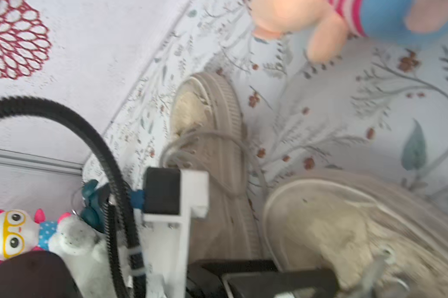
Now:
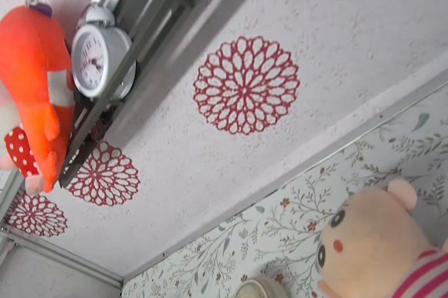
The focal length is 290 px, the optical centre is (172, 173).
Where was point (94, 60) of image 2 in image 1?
out of view
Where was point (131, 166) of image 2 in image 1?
[27, 5]
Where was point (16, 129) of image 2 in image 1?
out of view
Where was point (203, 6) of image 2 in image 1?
out of view
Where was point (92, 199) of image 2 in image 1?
[3, 72]
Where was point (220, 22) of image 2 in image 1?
out of view
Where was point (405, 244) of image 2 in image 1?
out of view
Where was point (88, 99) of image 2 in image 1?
out of view
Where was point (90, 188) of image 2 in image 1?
out of view
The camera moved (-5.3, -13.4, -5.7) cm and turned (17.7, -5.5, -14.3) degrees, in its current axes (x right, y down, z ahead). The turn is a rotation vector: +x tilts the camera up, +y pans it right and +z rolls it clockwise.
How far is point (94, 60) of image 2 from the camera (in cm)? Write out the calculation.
Same point in image 1: out of view, so can't triangulate
Estimated depth ≈ 36.7 cm
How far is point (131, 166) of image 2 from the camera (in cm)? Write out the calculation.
Same point in image 1: (27, 5)
Lens distortion: small, but non-square pixels can throw off triangulation
Estimated depth ≈ 63.8 cm
